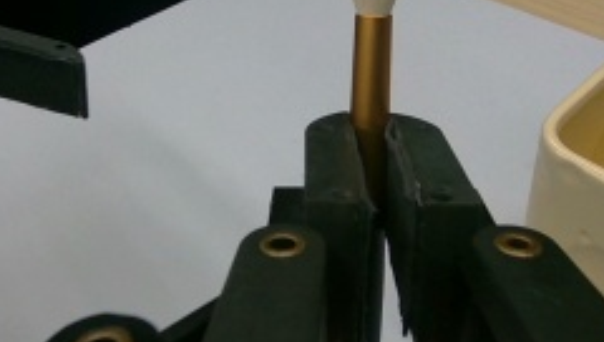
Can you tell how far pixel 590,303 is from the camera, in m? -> Close to 0.060 m.
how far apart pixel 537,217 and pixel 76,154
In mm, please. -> ~322 mm
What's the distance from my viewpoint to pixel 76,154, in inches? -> Close to 16.0 in.
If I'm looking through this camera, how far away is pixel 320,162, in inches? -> Roughly 3.4 in from the viewpoint.
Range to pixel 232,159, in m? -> The depth is 0.373 m.
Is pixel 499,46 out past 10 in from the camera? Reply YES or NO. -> YES
